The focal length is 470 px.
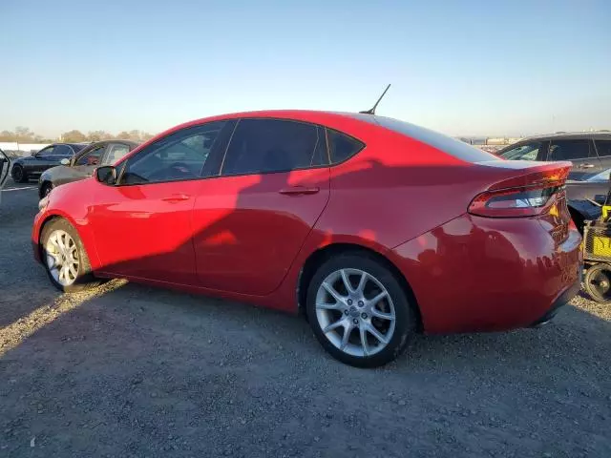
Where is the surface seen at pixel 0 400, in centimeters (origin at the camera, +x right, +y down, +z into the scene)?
(-169, 95, 261)

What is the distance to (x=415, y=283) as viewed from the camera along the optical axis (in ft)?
9.04

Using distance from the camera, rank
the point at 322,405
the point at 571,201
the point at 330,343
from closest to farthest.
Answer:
the point at 322,405
the point at 330,343
the point at 571,201

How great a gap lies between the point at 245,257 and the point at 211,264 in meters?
0.35

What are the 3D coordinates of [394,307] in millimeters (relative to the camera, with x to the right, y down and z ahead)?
(534, 471, 2822)

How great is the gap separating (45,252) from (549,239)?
435cm

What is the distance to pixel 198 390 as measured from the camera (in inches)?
108

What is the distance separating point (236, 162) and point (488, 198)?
5.94 ft

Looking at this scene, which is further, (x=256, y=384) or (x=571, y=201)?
(x=571, y=201)

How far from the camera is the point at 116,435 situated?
2320 millimetres

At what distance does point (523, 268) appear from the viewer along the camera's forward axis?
2.56 m

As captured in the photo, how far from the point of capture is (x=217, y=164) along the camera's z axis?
3598 mm

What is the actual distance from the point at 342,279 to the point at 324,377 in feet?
2.02

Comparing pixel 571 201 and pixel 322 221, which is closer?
pixel 322 221

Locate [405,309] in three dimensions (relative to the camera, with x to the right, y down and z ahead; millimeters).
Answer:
(593, 479, 2801)

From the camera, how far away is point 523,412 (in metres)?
2.52

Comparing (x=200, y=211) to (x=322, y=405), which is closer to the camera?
(x=322, y=405)

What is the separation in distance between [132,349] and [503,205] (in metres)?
2.57

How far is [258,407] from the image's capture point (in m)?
2.57

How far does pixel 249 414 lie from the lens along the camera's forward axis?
2506 millimetres

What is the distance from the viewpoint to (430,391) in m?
2.75

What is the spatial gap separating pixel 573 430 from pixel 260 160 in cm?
248

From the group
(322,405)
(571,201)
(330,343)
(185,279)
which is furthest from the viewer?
(571,201)
